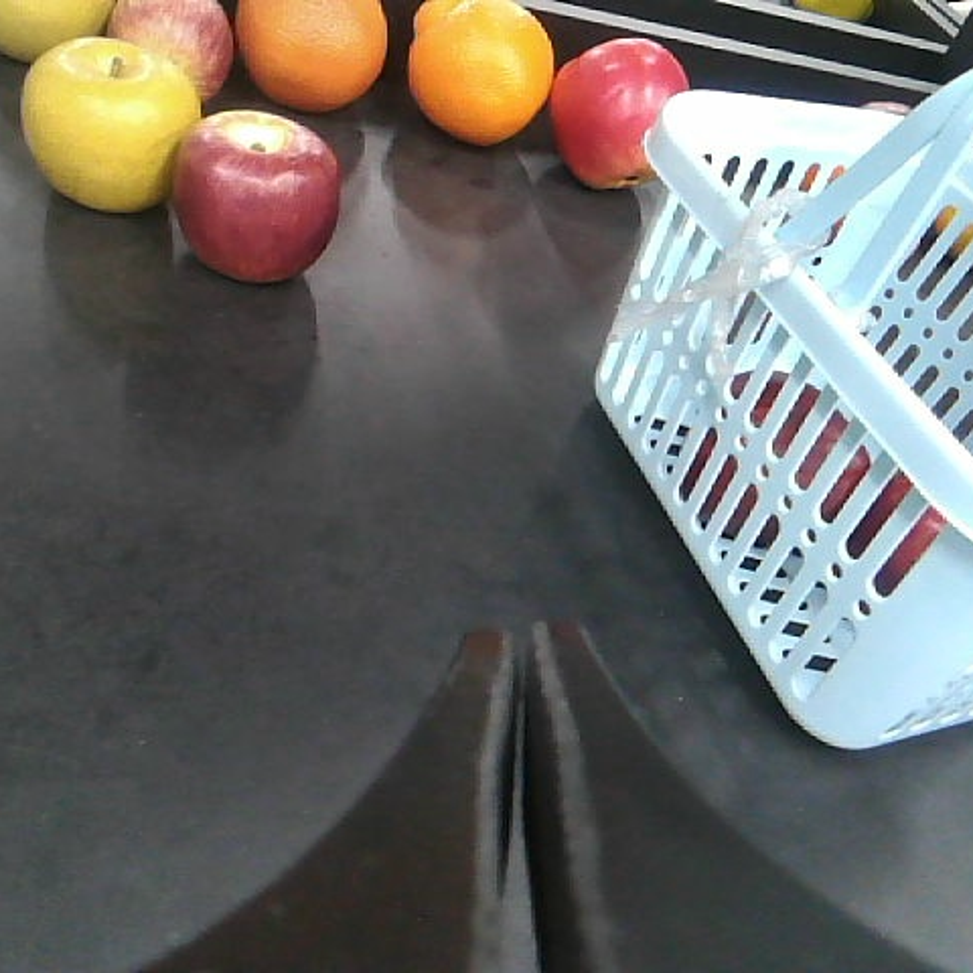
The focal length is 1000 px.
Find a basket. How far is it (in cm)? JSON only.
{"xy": [852, 611], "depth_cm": 36.0}
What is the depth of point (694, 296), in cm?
36.2
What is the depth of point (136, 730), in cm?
32.3
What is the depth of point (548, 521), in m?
0.448
